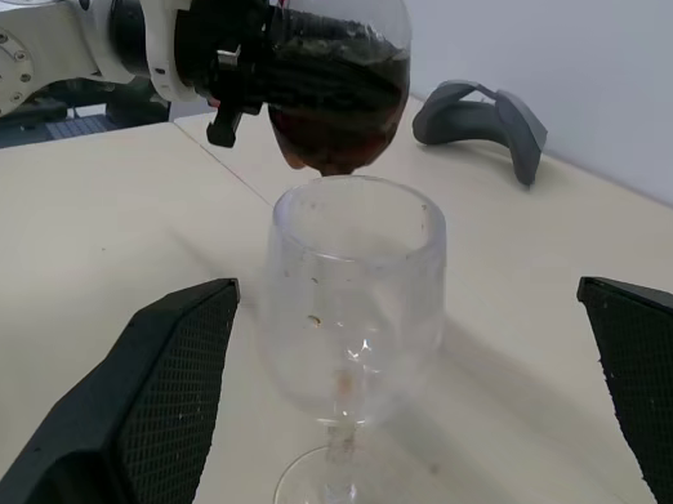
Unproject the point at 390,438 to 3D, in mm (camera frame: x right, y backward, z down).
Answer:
(31, -300, 110)

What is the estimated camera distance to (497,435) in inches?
11.98

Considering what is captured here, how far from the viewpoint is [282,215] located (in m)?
0.177

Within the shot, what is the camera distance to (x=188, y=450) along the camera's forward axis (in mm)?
76

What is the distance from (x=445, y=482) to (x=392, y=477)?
2.9 cm

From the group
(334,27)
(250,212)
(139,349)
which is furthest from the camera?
(250,212)

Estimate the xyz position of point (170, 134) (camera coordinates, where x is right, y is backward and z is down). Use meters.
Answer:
(-0.206, -0.637, -0.146)

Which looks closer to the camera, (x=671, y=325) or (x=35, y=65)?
(x=671, y=325)

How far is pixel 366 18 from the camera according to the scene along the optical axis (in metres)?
0.223

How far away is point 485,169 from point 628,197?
16.9cm

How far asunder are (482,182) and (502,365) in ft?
0.945

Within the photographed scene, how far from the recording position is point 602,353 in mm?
94

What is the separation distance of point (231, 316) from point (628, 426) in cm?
7.3

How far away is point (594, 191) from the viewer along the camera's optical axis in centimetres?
58.4

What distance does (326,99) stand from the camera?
0.781ft

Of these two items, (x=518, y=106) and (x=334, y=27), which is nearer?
(x=334, y=27)

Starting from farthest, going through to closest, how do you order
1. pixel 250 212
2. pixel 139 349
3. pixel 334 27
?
pixel 250 212, pixel 334 27, pixel 139 349

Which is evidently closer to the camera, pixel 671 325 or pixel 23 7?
pixel 671 325

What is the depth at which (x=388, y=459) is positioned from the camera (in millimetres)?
289

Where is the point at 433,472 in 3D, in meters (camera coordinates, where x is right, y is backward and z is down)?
(0.054, -0.283, 0.124)

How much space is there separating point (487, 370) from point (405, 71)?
0.210 meters

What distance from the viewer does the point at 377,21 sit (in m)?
0.225

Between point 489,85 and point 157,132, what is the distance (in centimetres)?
45.1
